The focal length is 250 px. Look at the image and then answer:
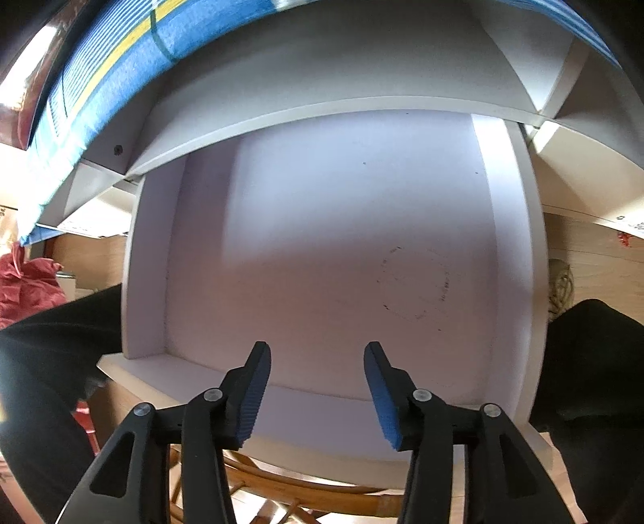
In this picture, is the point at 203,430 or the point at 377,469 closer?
the point at 203,430

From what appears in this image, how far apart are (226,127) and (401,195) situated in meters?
0.17

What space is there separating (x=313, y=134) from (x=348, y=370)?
0.26 metres

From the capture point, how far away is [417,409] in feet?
0.22

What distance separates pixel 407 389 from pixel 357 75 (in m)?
0.20

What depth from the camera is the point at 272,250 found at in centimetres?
25.6

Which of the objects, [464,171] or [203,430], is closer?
[203,430]

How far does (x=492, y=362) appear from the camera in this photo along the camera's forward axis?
0.579 feet

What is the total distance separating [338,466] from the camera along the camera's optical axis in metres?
0.12

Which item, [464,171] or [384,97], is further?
[464,171]

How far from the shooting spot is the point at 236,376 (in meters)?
0.08

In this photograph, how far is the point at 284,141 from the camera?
262mm

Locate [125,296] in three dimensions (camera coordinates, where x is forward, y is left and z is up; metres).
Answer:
(0.243, 0.245, -0.027)

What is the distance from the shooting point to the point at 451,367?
19.1cm

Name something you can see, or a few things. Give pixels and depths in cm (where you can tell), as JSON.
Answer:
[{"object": "red cloth", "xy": [28, 286]}, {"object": "open white drawer", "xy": [322, 250], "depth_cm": 24.0}, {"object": "wicker chair", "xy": [281, 495]}]

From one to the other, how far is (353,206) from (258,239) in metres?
0.11

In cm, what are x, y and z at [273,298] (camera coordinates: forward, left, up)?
(25.0, 4.6, -2.4)

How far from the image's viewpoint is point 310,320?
0.24m
